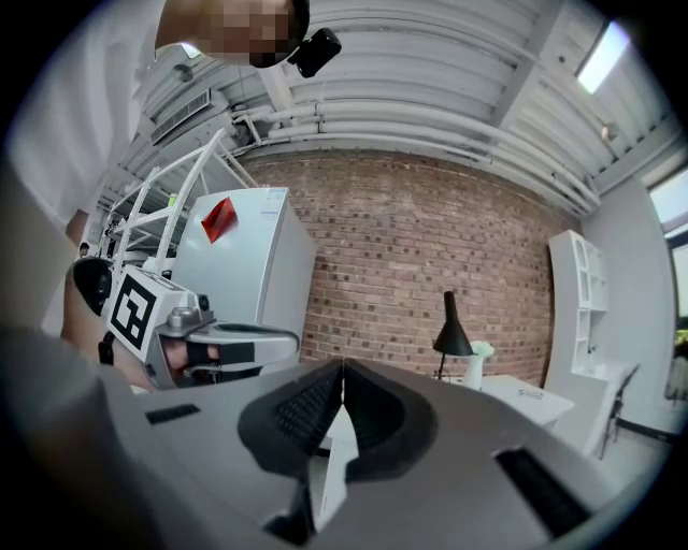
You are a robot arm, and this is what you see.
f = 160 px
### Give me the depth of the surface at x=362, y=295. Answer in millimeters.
I'd estimate 1039 mm.

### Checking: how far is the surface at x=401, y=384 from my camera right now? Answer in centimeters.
It's about 6.9 cm away.

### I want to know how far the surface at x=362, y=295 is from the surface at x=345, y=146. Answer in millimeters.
approx 1394 mm

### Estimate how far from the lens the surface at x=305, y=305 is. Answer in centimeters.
The surface at x=305, y=305 sits about 96.6 cm away.

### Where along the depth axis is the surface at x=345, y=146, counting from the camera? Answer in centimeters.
131.9 cm, roughly.

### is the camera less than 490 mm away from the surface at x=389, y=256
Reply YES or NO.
NO.

